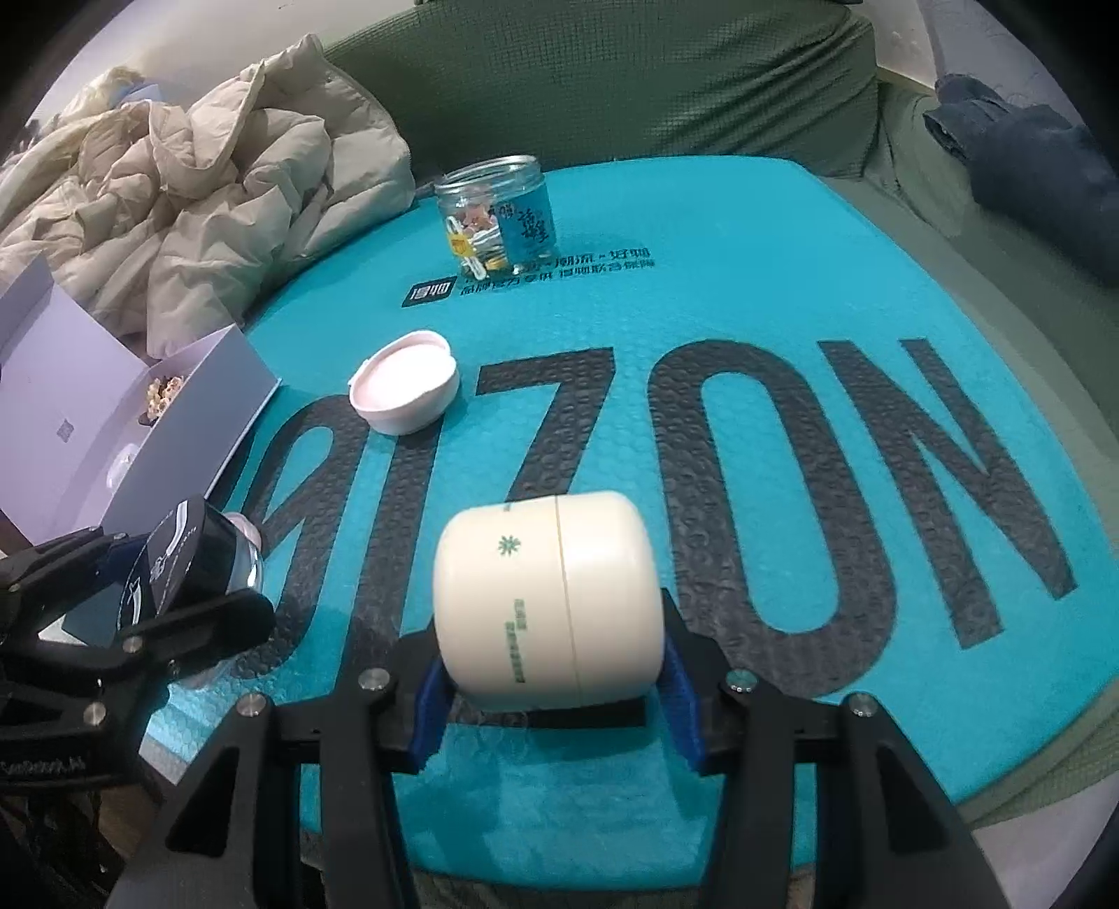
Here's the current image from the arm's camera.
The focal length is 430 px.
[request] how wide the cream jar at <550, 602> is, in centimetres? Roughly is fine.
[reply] 5
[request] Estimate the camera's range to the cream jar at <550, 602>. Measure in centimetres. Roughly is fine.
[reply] 9
